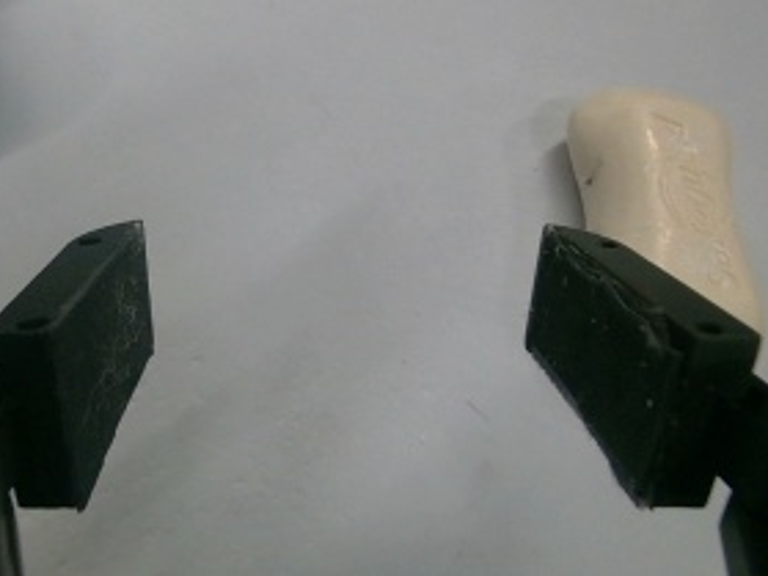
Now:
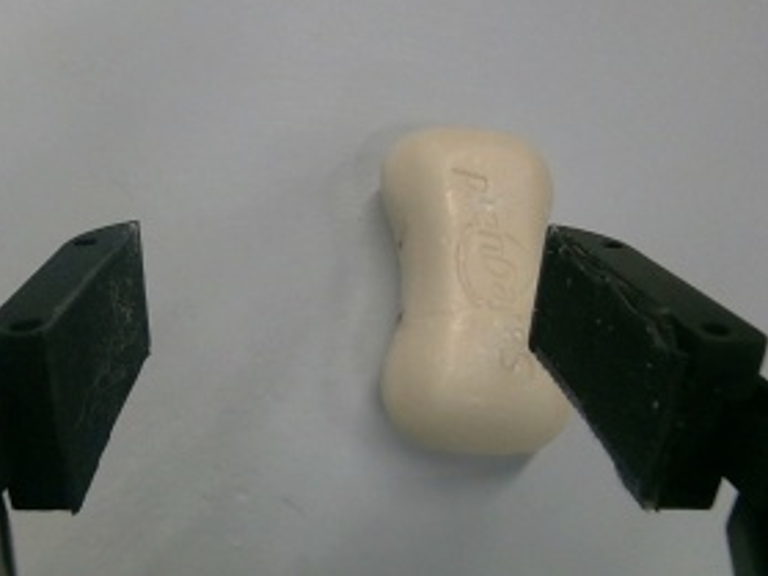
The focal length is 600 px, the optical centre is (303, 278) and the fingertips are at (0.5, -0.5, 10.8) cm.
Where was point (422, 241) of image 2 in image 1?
[621, 171]
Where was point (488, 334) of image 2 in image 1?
[695, 252]
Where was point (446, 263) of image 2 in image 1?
[649, 188]
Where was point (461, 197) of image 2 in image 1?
[660, 135]
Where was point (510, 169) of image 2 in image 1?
[702, 122]
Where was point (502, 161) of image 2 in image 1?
[695, 115]
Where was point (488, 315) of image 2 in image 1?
[693, 236]
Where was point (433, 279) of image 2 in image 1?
[634, 202]
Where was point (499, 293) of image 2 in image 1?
[701, 219]
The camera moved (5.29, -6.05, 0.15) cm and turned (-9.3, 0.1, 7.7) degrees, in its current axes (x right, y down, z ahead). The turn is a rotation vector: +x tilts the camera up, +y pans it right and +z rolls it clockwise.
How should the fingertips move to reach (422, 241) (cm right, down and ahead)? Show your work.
Match in image 1: (621, 171)
Lens distortion: small
With the camera's turn undone = (621, 171) rotated by (9.3, -0.1, -7.7) degrees = (611, 22)
Shift in y = 22 - 241 = -219 px
Pixels from centre = 22 - 278 = -256 px
Depth = (focal length × move down - pixels from centre × move ahead) / shift = (600 × (-6.05) - (-256) × 0.15) / (-219) = (-3630 - (-38.4)) / (-219) = -3591.6 / (-219) = 16.4 cm
Right of the camera = (x - centre x) × depth / focal length = (422 - 303) × 16.4 / 600 = 3.3 cm
Down from the camera = (y - centre y) × depth / focal length = (241 - 278) × 16.4 / 600 = -1.0 cm
Offset = (right, down, depth) - fingertips = (3.3, -1.0, 16.4) - (0.5, -0.5, 10.8) = (2.8, -0.5, 5.6) cm
Would the fingertips close on that exact spot? no
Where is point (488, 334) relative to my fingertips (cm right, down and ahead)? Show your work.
Match in image 1: (695, 252)
Lens distortion: small
With the camera's turn undone = (695, 252) rotated by (9.3, -0.1, -7.7) degrees = (691, 99)
Shift in y = 99 - 334 = -235 px
Pixels from centre = 99 - 278 = -179 px
Depth = (focal length × move down - pixels from centre × move ahead) / shift = (600 × (-6.05) - (-179) × 0.15) / (-235) = (-3630 - (-26.85)) / (-235) = -3603.15 / (-235) = 15.3 cm
Right of the camera = (x - centre x) × depth / focal length = (488 - 303) × 15.3 / 600 = 4.7 cm
Down from the camera = (y - centre y) × depth / focal length = (334 - 278) × 15.3 / 600 = 1.4 cm
Offset = (right, down, depth) - fingertips = (4.7, 1.4, 15.3) - (0.5, -0.5, 10.8) = (4.2, 1.9, 4.5) cm
Would the fingertips close on that exact spot? no
